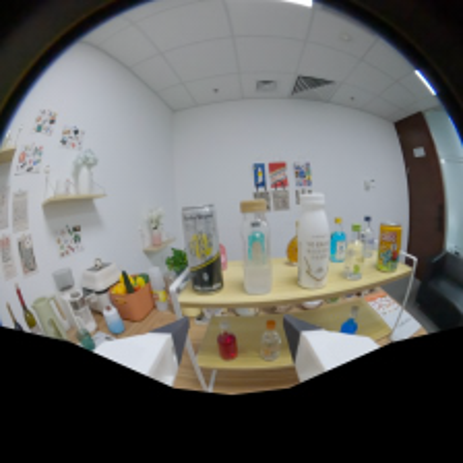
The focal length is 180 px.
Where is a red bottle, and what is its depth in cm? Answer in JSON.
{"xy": [228, 344], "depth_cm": 30.1}
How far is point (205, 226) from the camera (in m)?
0.266
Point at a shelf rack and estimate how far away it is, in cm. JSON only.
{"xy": [311, 294], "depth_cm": 24.5}
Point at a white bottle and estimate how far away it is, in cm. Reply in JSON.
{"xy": [313, 242], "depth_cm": 24.8}
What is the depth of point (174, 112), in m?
1.952
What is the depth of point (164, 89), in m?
1.370
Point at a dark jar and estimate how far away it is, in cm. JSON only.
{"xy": [203, 249], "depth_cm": 27.1}
